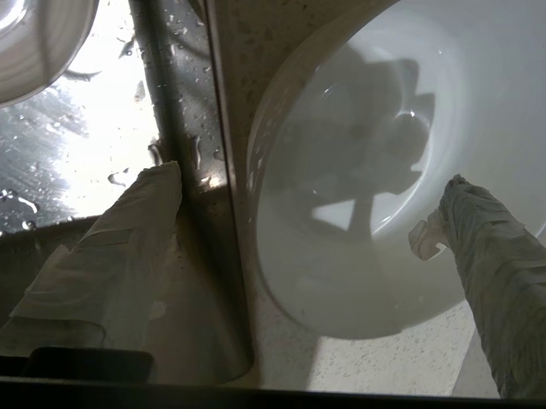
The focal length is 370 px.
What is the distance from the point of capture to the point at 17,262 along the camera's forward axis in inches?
12.79

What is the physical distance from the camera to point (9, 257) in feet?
1.058

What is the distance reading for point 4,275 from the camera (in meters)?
0.321

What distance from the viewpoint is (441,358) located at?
265 mm

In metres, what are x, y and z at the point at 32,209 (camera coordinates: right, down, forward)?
(-0.206, 0.004, 0.315)

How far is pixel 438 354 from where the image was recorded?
0.854 feet

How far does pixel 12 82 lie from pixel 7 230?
0.438ft

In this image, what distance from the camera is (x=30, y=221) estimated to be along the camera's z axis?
0.319 metres

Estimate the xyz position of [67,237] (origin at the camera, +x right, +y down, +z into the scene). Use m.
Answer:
(-0.186, 0.030, 0.333)

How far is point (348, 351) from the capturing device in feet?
0.724

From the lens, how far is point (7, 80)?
25.4 cm
